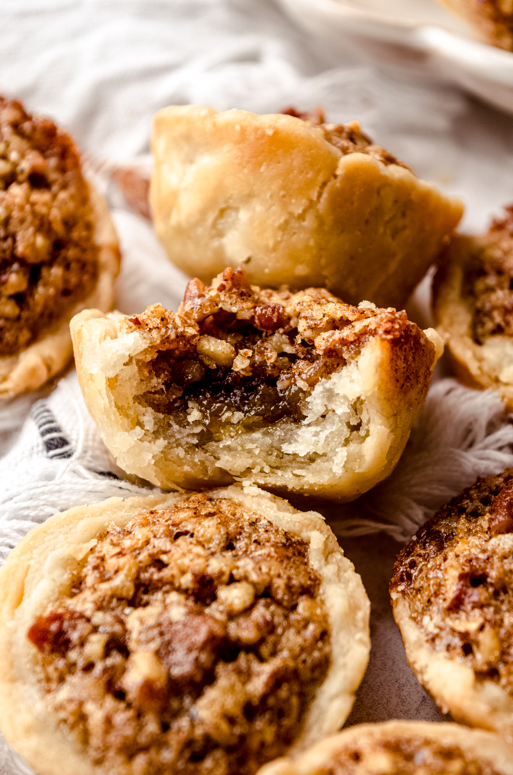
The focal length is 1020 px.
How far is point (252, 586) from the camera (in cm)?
13.5
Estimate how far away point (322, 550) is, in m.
0.141
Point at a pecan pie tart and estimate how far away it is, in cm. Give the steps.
Pixel: (292, 203)
Opposite edges: (155, 166), (443, 243)
Apparent size = sqrt((443 - 155)^2 + (243 - 166)^2) = 298 px
Real size: about 4.7 cm
Distance = focal length * real size / apparent size = 1020 * 4.7 / 298 = 16.1 cm
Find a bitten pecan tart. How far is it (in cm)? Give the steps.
Pixel: (254, 387)
Opposite edges: (81, 380), (425, 393)
Apparent size = sqrt((425 - 81)^2 + (393 - 380)^2) = 344 px
Real size: about 5.0 cm
Distance = focal length * real size / apparent size = 1020 * 5.0 / 344 = 14.8 cm
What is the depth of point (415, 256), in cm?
17.2
